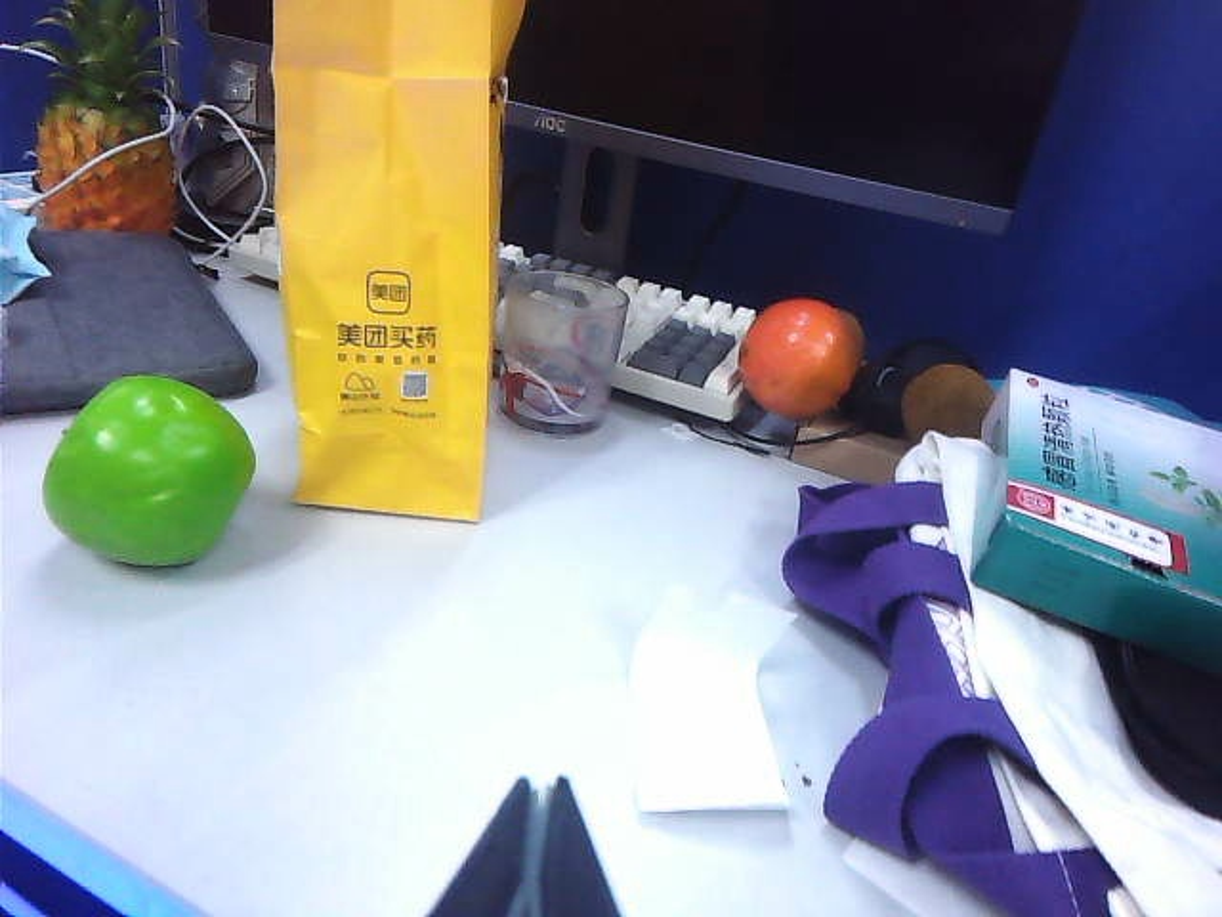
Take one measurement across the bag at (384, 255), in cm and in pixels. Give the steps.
Physical span: about 9.2 cm
Opposite edges: (281, 253), (493, 259)
Apparent span = sqrt((493 - 281)^2 + (259 - 253)^2) = 212 px
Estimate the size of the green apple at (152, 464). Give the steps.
Physical span: about 7.8 cm
Opposite edges: (107, 555), (192, 386)
Apparent span = sqrt((192 - 107)^2 + (555 - 386)^2) = 189 px
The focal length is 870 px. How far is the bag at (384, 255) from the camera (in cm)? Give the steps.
Distance from the camera = focal length * physical span / apparent span = 870 * 9.2 / 212 = 37.8 cm
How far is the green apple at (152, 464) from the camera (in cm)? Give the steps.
Distance from the camera = focal length * physical span / apparent span = 870 * 7.8 / 189 = 35.9 cm
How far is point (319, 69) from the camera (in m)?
0.352
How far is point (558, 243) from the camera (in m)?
0.746
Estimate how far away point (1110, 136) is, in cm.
58.4
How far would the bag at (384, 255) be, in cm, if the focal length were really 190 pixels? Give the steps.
Distance from the camera = focal length * physical span / apparent span = 190 * 9.2 / 212 = 8.2 cm
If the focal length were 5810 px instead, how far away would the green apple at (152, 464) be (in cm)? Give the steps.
Distance from the camera = focal length * physical span / apparent span = 5810 * 7.8 / 189 = 239.8 cm
